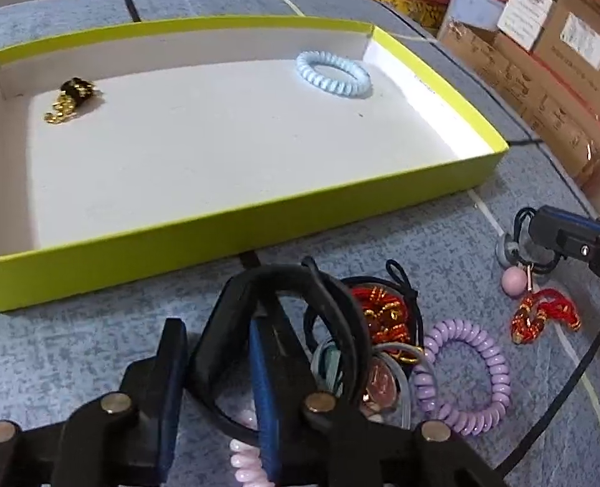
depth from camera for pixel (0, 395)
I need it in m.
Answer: Pixel (0, 395) sits about 0.090 m away.
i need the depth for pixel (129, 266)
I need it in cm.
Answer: It's about 11.9 cm away.
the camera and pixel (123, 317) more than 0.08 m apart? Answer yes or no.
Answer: Yes.
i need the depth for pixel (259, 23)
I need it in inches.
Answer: Approximately 8.9 in.
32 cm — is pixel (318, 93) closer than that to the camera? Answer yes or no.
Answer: Yes.
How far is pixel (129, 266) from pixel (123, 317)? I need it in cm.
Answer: About 1.9 cm, straight-line.
